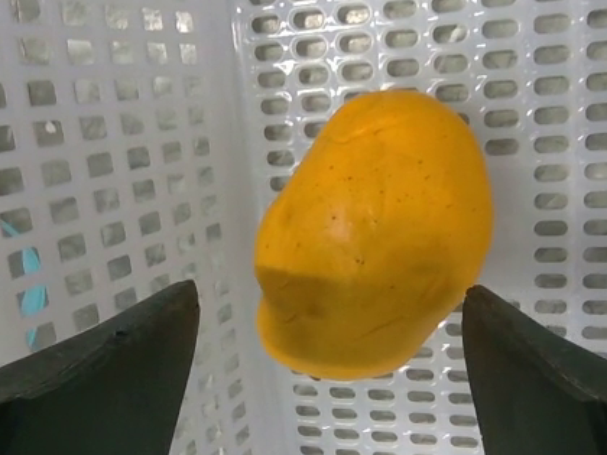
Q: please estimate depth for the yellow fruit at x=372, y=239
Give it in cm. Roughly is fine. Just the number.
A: 15
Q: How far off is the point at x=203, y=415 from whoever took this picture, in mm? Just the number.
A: 207
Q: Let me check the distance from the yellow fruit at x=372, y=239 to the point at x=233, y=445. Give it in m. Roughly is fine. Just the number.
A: 0.12
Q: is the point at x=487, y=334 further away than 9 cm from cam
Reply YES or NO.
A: YES
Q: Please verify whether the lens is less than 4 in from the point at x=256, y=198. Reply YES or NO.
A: NO
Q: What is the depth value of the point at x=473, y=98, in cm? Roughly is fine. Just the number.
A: 18
